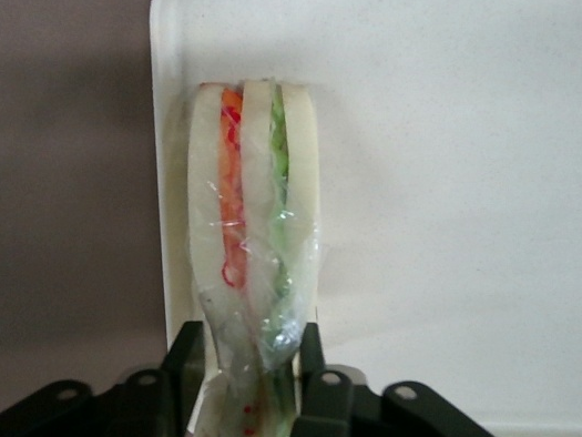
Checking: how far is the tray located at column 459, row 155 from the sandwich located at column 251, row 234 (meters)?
Approx. 0.119m
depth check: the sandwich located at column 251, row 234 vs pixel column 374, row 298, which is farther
Pixel column 374, row 298
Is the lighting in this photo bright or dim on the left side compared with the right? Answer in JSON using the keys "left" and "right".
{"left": "dimmer", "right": "brighter"}
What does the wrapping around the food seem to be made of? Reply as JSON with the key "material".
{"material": "clear plastic"}
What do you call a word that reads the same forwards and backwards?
It is called a palindrome.
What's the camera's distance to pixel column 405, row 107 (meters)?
Approx. 0.192m
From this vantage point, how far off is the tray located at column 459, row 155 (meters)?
Approx. 0.203m
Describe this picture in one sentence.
A black gripper is at the lower end of a sandwich in clear wrapping, which lies on a white tray with a brownish surface to the left.
